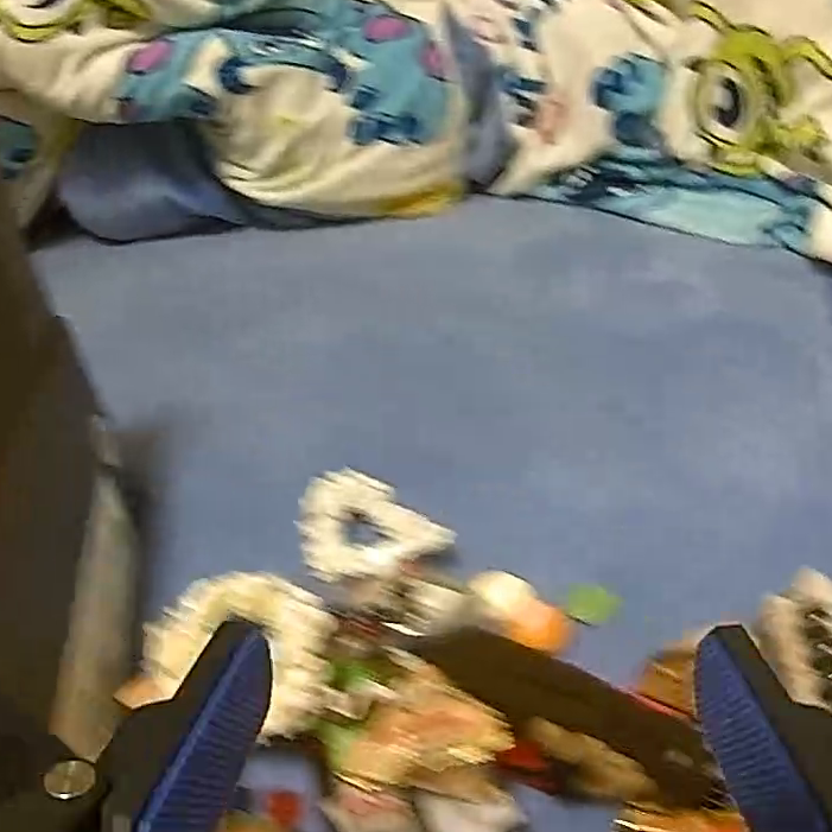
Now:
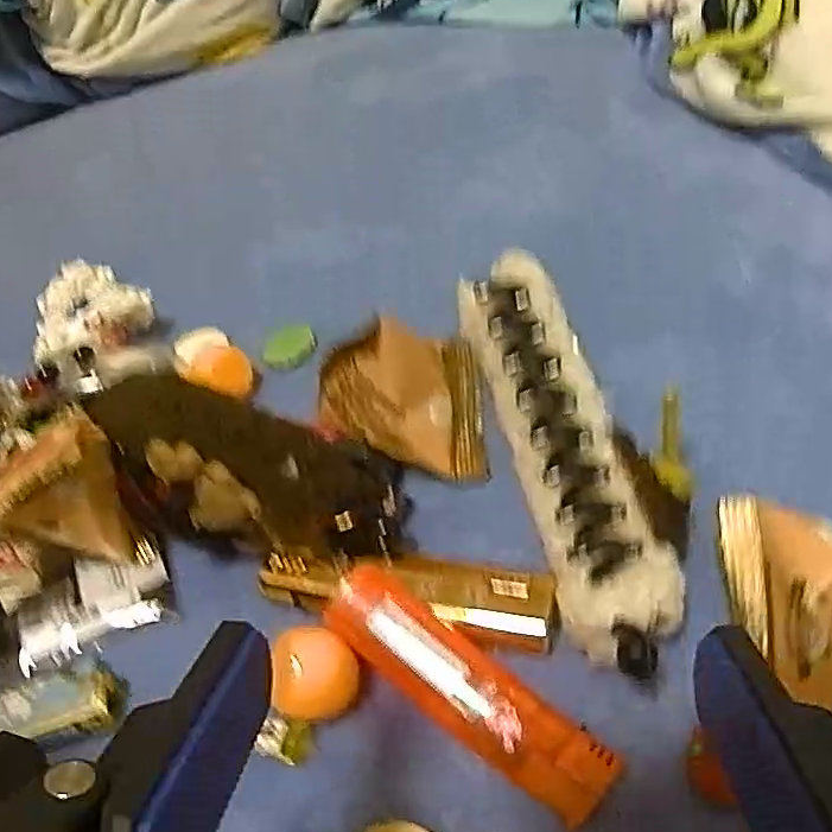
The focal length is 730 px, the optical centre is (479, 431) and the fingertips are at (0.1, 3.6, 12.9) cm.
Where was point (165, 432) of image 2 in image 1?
[552, 713]
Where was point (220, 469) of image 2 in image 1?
[623, 758]
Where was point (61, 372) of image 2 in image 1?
[384, 610]
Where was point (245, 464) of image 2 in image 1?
[637, 752]
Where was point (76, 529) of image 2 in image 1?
[442, 779]
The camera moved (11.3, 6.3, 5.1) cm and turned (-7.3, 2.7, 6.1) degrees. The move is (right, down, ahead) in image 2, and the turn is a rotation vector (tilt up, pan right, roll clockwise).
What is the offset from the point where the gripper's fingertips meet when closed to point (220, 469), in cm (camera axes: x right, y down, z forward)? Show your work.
In image 1: (623, 758)
Lens distortion: too large to triangulate
Depth by eye: about 18.1 cm
Right of the camera: about -6.8 cm
Down from the camera: about 1.0 cm
From the fingertips = (right, down, depth) - fingertips = (-6.8, 1.0, 18.1) - (0.1, 3.6, 12.9) = (-6.9, -2.6, 5.2) cm
Would the fingertips close on that exact spot? no
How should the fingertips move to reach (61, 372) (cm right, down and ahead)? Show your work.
In image 1: (384, 610)
Lens distortion: too large to triangulate
Depth by eye: about 23.9 cm
Right of the camera: about -15.6 cm
Down from the camera: about -2.2 cm
From the fingertips = (right, down, depth) - fingertips = (-15.6, -2.2, 23.9) - (0.1, 3.6, 12.9) = (-15.7, -5.8, 11.0) cm
Would the fingertips close on that exact spot? no
